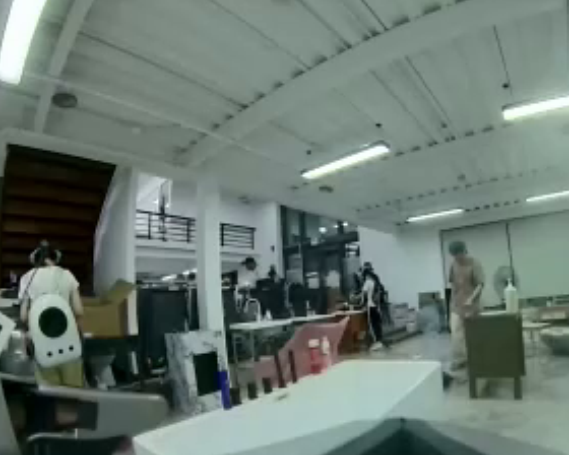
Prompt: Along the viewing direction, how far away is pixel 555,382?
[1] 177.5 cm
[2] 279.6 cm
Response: 1

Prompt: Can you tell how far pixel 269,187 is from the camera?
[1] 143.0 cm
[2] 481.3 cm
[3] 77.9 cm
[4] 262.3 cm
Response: 2

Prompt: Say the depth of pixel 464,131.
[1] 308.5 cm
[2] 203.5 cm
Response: 1

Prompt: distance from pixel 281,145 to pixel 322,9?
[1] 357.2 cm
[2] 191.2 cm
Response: 2

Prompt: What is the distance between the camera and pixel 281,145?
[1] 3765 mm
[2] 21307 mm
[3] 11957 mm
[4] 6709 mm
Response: 1

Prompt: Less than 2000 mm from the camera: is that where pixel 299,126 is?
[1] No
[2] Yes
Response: 1

